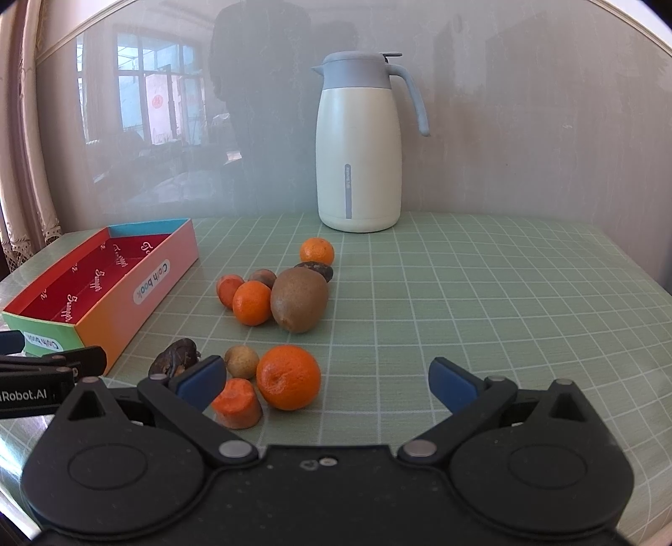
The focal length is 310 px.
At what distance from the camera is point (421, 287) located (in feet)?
1.025

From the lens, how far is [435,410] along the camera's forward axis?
0.184 metres

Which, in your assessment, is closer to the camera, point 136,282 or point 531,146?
point 136,282

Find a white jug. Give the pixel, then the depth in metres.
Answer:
[358, 143], 0.375 metres

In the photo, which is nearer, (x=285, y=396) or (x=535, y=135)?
(x=285, y=396)

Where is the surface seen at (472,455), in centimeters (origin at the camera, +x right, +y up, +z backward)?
(2.9, -3.4, -5.1)

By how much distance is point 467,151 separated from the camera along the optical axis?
18.36 inches

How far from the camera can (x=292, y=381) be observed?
0.176 m

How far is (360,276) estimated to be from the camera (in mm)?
336

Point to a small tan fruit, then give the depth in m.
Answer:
(242,361), 0.205 m

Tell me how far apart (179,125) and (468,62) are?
0.531 m

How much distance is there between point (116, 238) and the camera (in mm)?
391

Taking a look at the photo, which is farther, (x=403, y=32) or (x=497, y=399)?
(x=403, y=32)

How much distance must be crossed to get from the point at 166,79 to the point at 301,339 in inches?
21.94

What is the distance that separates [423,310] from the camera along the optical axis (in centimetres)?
27.9

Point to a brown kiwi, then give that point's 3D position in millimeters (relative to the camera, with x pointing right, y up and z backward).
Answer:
[299, 299], at (-22, -11, -240)

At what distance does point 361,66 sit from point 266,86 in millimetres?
197

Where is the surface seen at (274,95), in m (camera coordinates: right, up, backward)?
(-0.092, 0.324, -0.456)

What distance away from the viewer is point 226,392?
17.9 cm

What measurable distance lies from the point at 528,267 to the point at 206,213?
1.844 feet
